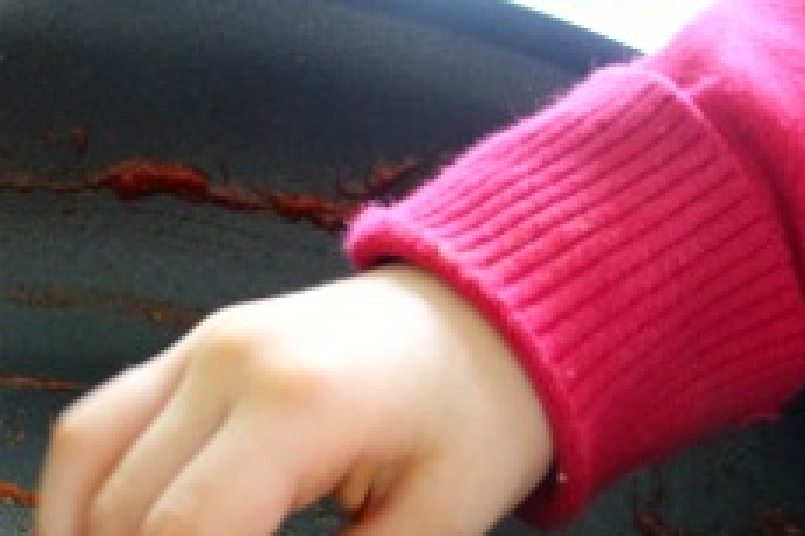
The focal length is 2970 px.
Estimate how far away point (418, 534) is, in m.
0.569
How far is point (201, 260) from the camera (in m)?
0.713
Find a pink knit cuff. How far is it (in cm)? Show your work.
Position in the image: (614, 275)
Opposite edges: (484, 141), (768, 415)
Size in the image = √((768 − 484)² + (415 − 141)²) = 395 px
True size ≈ 7.7 cm
Depth = focal length × true size / size in the image = 2970 × 7.7 / 395 = 57.9 cm
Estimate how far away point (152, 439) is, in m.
0.556
